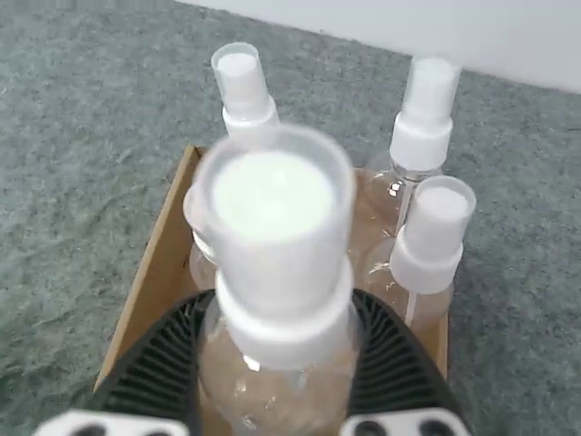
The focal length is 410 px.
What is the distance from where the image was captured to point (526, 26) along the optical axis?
0.341 m

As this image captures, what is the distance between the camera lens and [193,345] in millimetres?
99

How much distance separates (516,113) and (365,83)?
134 mm

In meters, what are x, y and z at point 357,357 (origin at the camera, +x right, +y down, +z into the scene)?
(0.014, 0.033, 0.097)

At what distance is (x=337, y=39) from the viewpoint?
0.395 meters

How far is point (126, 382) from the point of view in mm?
84

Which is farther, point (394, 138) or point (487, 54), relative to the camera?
point (487, 54)

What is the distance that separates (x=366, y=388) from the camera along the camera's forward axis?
8.7cm

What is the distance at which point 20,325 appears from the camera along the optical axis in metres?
0.245

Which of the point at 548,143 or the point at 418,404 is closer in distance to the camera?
the point at 418,404

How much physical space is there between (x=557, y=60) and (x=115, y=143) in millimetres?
376

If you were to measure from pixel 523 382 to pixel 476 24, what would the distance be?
0.933 ft

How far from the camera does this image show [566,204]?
310 mm

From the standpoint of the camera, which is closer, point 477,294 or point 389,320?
point 389,320

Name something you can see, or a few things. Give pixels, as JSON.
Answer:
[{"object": "clear bottle", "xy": [273, 236]}]

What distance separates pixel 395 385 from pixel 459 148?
0.288 m

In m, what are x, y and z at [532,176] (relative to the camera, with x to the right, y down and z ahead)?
(0.183, -0.033, 0.322)

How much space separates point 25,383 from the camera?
0.753ft
